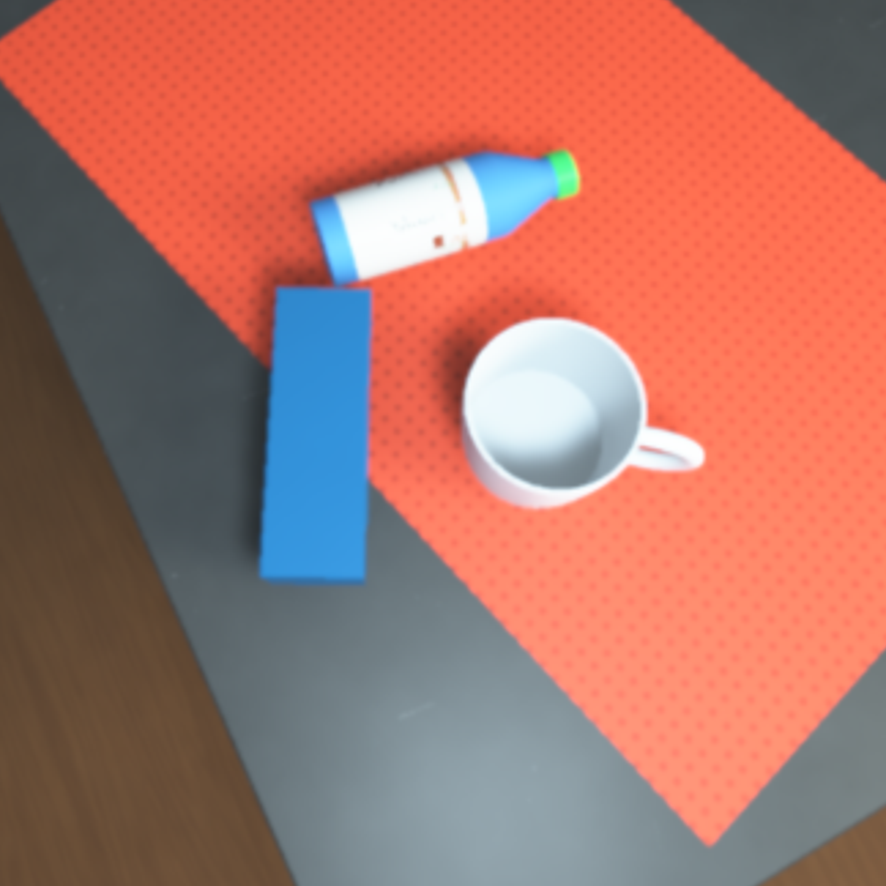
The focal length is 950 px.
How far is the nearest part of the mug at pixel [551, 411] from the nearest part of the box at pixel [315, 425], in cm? 5
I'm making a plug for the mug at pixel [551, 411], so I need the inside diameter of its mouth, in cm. 9
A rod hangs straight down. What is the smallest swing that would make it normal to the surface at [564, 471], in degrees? 0
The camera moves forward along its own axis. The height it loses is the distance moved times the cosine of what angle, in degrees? 13
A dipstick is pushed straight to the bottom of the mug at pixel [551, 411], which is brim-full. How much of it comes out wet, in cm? 8
